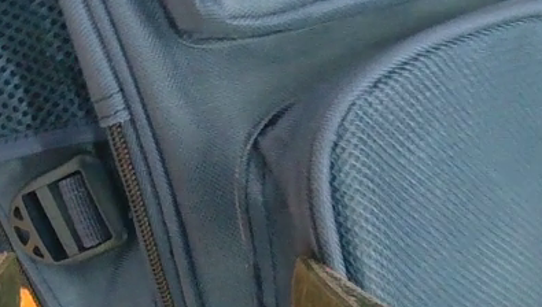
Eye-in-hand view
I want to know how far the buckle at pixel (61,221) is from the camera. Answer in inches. 6.5 in
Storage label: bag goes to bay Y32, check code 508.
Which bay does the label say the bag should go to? The label says the bag should go to bay Y32.
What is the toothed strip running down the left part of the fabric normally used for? It is a zip, which is normally used to open and close a bag or pocket.
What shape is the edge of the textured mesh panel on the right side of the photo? Its edge is curved, like a large rounded corner.
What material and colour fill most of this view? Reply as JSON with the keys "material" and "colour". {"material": "fabric", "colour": "blue-grey"}
